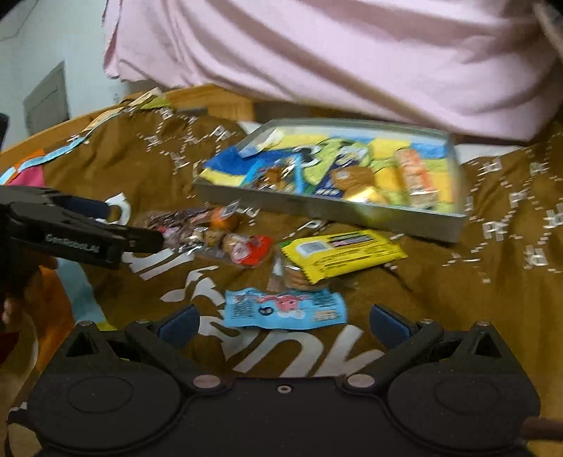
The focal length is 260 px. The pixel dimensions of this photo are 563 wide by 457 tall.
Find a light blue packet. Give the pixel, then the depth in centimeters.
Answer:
(284, 309), 18.9 centimeters

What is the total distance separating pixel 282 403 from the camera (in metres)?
0.050

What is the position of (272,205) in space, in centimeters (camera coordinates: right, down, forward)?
(-1.5, -4.5, 31.5)

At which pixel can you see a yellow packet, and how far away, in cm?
[341,252], 21.5 cm

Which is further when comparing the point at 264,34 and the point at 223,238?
the point at 264,34

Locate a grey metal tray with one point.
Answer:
[316, 207]

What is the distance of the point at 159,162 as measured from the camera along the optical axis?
38.1 centimetres

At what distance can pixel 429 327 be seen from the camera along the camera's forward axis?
0.265ft

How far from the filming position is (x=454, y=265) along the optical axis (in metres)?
0.200

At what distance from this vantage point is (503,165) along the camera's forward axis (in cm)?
24.9

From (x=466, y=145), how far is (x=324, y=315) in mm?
410

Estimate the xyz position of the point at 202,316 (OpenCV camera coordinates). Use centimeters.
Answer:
(-6.4, 5.7, 19.1)

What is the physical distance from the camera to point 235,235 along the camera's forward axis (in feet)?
0.888

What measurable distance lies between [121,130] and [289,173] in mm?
325

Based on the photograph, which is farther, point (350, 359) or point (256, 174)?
point (256, 174)

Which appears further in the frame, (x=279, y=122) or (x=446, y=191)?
(x=279, y=122)

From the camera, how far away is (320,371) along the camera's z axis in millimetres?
148

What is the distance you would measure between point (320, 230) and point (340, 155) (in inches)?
6.31

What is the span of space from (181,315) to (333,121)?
454mm

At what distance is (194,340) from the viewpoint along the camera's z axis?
0.165 m
